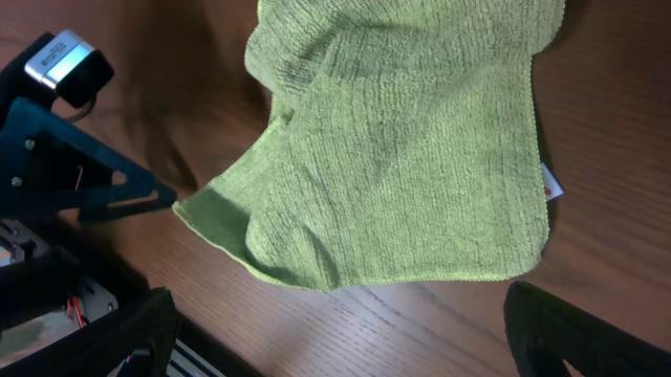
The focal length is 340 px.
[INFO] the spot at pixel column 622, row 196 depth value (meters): 0.185
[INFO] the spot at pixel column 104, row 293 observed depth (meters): 0.346
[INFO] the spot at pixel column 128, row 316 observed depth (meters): 0.075
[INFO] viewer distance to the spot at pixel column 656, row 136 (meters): 0.176
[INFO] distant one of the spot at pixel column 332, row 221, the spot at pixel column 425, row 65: spot at pixel column 332, row 221
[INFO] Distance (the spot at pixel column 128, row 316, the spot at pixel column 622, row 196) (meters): 0.233
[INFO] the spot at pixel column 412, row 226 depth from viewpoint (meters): 0.234
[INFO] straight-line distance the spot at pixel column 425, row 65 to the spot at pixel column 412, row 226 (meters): 0.105
